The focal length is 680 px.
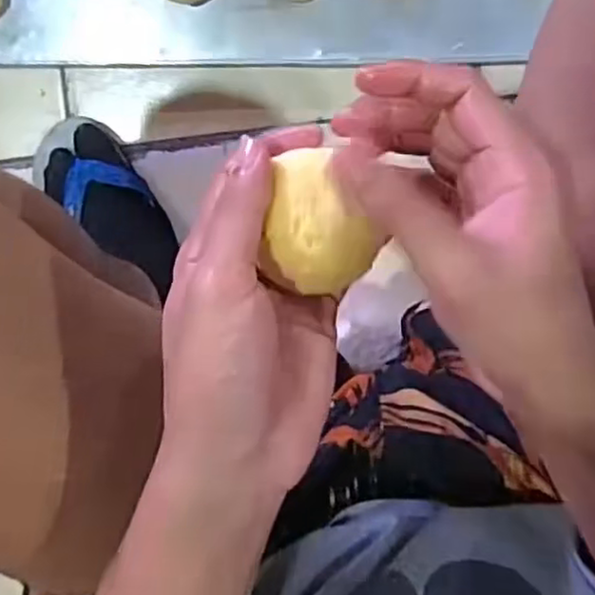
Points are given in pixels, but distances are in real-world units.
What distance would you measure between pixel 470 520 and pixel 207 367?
18.5cm

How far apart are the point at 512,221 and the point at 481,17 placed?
450 mm

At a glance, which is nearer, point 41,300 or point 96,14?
point 41,300

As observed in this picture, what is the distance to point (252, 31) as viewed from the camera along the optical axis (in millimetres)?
624

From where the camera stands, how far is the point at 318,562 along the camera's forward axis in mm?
356

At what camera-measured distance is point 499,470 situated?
382mm

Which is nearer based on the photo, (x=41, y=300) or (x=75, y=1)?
(x=41, y=300)

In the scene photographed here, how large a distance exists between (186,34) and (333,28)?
0.470 ft

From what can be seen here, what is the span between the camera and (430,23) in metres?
0.61

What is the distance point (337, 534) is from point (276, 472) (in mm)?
108

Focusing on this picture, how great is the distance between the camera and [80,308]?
0.33 meters

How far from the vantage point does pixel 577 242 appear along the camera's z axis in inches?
12.53

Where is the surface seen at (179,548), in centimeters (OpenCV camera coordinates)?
(-4.2, 8.5, 26.7)

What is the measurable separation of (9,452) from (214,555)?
0.10 metres

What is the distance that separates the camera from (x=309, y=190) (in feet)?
0.83

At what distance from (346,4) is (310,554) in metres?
0.47

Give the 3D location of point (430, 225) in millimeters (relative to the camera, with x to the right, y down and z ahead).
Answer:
(45, -26, 232)

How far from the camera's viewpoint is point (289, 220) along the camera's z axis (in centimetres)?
25.4

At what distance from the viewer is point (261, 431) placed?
0.855 feet

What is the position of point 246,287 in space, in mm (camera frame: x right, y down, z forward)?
(-18, -5, 245)
